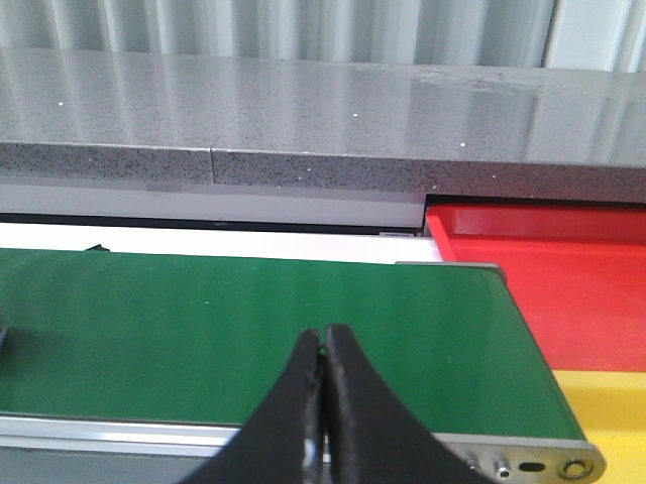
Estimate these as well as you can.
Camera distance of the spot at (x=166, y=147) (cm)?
50.3 cm
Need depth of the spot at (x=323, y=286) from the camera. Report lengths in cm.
33.1 cm
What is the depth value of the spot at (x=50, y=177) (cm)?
52.7 cm
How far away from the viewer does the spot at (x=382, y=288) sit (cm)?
33.1 cm
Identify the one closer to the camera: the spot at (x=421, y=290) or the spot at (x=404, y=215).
the spot at (x=421, y=290)
